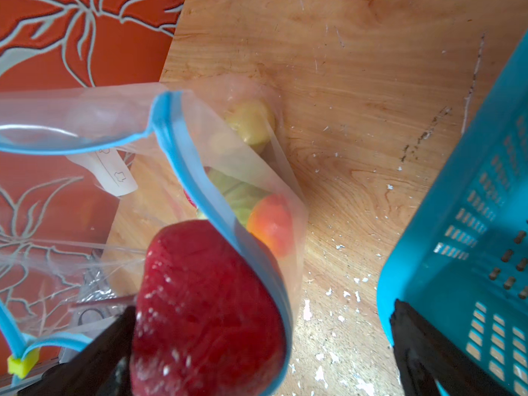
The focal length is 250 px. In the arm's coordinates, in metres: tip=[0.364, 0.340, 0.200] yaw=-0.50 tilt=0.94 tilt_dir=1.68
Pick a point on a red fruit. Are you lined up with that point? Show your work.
Red fruit: pixel (205, 317)
Where the gripper would land if lowered vertically: (266, 315)
Error right in the image ≈ 0.002 m
Error up in the image ≈ 0.006 m
Image right, in the arm's axes = (cos(yaw), sin(yaw)) = (cos(-0.50), sin(-0.50)) = (0.878, -0.479)
Image up, in the arm's axes = (-sin(yaw), cos(yaw)) = (0.479, 0.878)
Move = error right × image right + error up × image up = 0.002 × (0.878, -0.479) + 0.006 × (0.479, 0.878) = (0.005, 0.004) m
New position = tip + move = (0.364, 0.340) + (0.005, 0.004) = (0.369, 0.344) m
Distance to move = √(0.005² + 0.004²) = 0.006 m
Lined up (within 0.02 m)? 0.006 < 0.02, so yes
